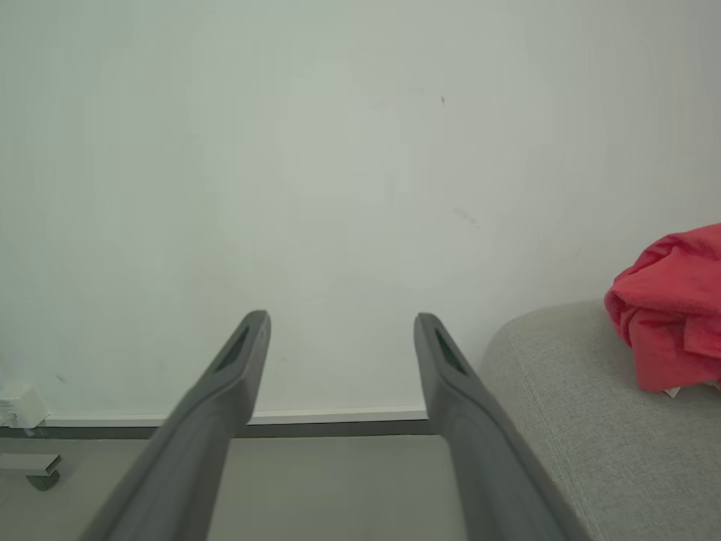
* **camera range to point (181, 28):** 0.512 meters
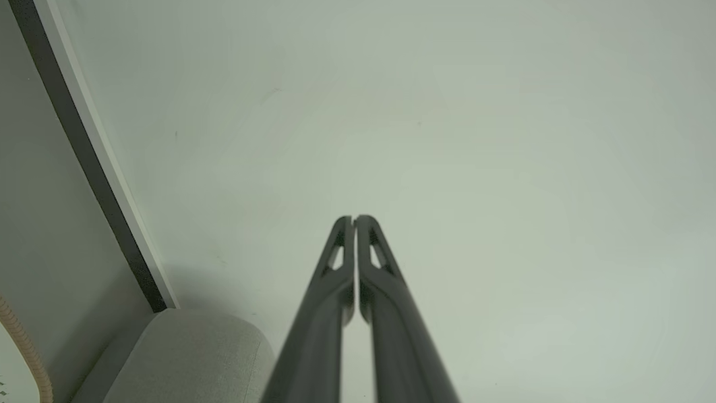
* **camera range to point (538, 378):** 0.974 meters
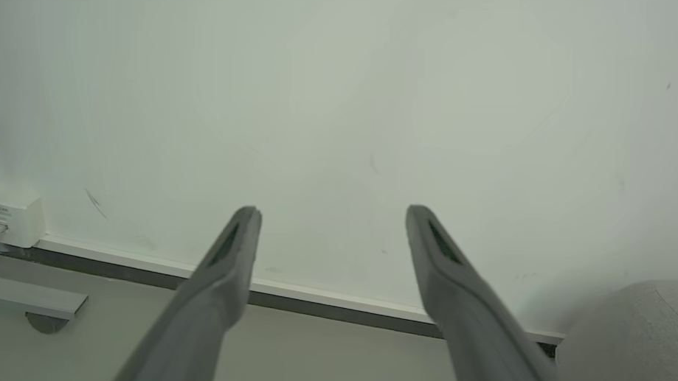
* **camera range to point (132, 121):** 0.560 meters
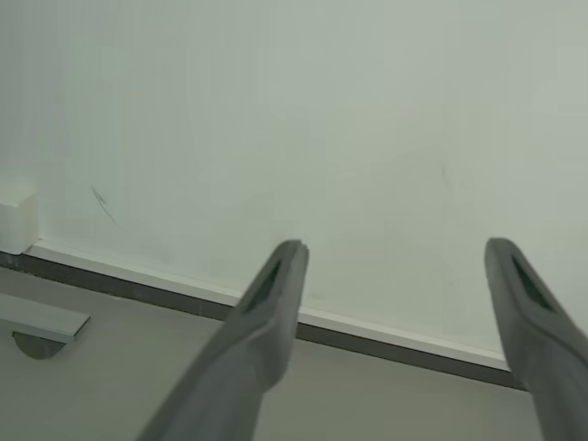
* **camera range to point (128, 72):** 0.607 meters
